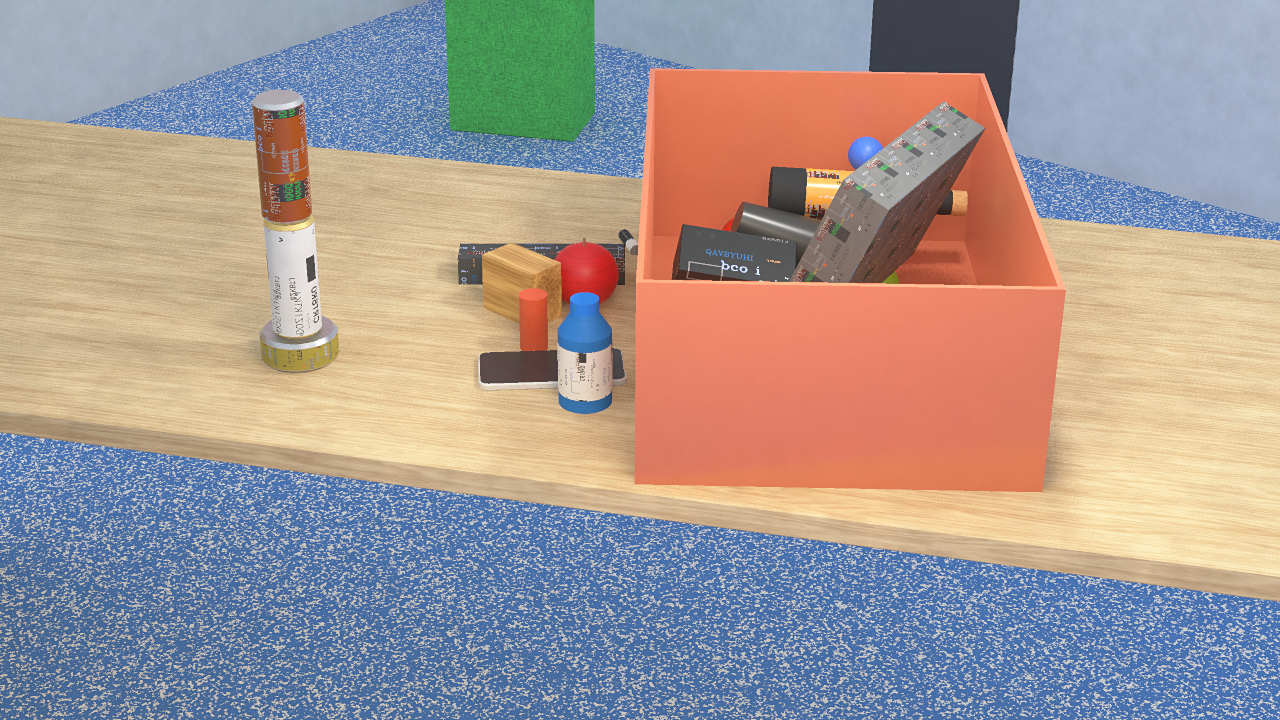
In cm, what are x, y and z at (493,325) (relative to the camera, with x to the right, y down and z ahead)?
(-16.7, -3.9, 227.0)

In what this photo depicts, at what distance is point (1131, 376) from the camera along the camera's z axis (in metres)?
2.171

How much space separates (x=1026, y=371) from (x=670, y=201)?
0.691 metres

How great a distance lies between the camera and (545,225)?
2.522 m

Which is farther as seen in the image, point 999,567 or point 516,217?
point 999,567

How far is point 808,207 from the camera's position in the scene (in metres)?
2.330

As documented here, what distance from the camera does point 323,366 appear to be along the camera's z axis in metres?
2.171

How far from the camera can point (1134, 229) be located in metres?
2.523

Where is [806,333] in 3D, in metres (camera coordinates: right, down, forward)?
(0.157, -0.025, 1.881)

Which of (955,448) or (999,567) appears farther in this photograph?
(999,567)

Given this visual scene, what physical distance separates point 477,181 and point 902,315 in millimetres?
927

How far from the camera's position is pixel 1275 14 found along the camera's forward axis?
428.5cm

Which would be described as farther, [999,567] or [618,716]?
[999,567]

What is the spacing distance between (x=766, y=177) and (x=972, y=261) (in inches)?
10.66

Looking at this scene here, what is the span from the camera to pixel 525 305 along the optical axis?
218.4 centimetres

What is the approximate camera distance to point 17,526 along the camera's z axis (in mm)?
3304

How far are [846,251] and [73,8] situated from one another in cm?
335.0
